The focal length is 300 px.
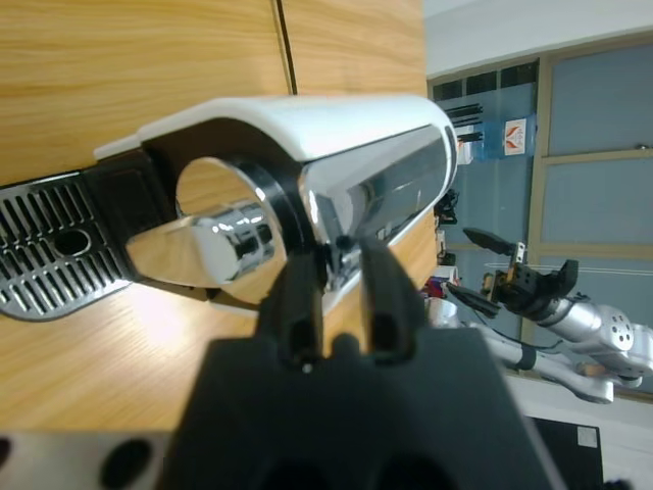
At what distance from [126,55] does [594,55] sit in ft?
8.891

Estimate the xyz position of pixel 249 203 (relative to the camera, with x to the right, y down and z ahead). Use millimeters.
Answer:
(-34, -25, 124)

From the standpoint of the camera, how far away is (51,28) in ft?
0.622

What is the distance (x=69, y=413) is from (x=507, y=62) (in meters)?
2.809

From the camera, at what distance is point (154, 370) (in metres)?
0.271

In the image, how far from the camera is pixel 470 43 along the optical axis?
2.033 m

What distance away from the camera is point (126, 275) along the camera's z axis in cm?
22.3

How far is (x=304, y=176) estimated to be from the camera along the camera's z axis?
0.399 feet

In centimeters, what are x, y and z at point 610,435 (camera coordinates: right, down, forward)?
(206.4, 127.1, 218.3)

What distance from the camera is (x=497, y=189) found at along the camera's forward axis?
97.99 inches

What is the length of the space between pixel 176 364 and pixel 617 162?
9.190ft

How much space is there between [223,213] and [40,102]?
7.39 inches

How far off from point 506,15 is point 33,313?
8.728 feet

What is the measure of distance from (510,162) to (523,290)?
2.360 meters

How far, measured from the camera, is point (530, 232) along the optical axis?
244.8 cm

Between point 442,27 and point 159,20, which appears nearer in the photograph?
point 159,20

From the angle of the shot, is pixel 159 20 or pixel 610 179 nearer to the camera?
pixel 159 20

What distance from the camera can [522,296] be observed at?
18.24 inches

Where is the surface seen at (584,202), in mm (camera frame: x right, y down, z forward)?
(1831, -453, 2194)

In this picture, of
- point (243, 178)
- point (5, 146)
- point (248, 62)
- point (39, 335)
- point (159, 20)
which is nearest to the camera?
point (243, 178)

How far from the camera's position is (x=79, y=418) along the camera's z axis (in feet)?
0.738

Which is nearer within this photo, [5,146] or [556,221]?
[5,146]

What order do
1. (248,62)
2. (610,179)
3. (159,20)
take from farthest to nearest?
(610,179)
(248,62)
(159,20)
